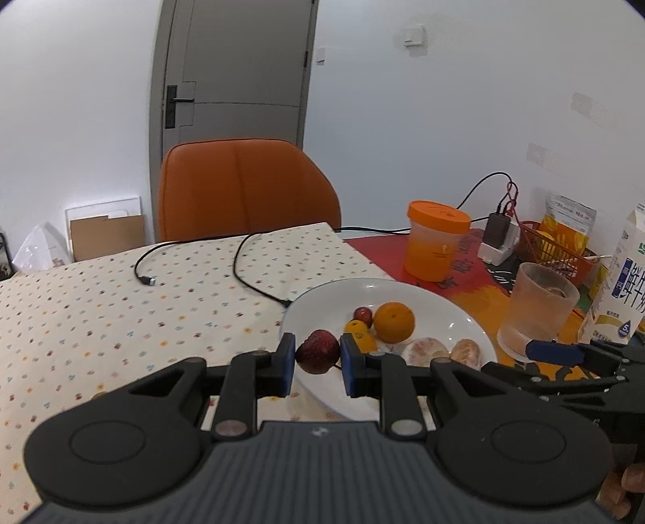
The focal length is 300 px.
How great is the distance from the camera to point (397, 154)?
1076 mm

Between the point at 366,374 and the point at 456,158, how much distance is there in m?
0.934

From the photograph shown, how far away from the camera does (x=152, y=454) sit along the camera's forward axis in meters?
0.045

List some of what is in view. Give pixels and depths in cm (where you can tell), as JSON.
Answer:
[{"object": "small dark red fruit", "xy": [317, 357], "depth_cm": 13.2}, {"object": "white plate", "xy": [433, 319], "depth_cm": 31.8}, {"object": "milk carton", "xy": [621, 282]}, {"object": "orange chair", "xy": [246, 186], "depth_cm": 66.6}]

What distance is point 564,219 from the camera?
52.6cm

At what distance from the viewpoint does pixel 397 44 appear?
2.970 ft

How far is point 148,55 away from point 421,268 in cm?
160.8

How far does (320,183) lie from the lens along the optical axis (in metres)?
0.744

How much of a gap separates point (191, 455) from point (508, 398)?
7.8 cm

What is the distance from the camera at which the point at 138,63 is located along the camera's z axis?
104.1 cm

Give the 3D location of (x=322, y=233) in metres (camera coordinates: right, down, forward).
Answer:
(0.004, -0.066, 0.557)

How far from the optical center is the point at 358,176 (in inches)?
51.36

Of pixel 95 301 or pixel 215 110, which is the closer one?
pixel 95 301

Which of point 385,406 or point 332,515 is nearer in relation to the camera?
point 332,515

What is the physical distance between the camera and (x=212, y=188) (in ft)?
1.897

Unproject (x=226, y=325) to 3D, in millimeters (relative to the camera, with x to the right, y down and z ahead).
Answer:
(-99, 60, 304)

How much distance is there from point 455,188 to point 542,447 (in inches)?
37.85

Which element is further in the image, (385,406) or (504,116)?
(504,116)
